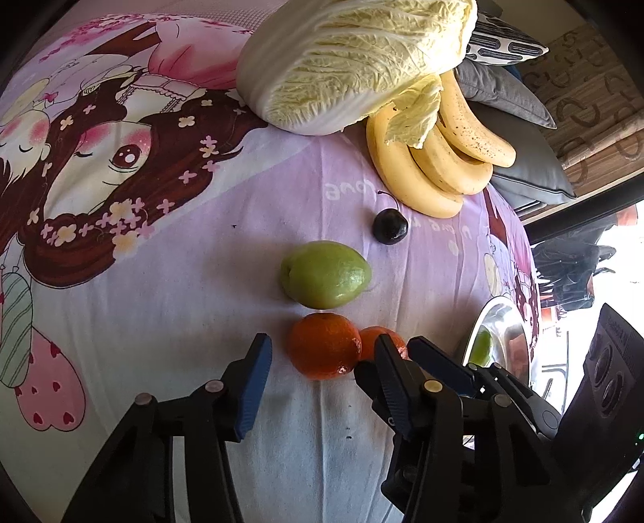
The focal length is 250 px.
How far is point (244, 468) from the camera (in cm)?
10.5
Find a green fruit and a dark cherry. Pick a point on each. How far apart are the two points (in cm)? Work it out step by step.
Green fruit: pixel (325, 274), depth ≈ 12.6 cm
Dark cherry: pixel (389, 227), depth ≈ 18.1 cm
Difference in the image plane ≈ 6.2 cm
Depth difference = 18.1 - 12.6 = 5.5 cm
Straight-line distance = sqrt(difference in the image plane^2 + depth difference^2) = sqrt(6.2^2 + 5.5^2) = 8.3 cm
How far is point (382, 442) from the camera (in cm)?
14.9
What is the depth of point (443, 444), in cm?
5.1
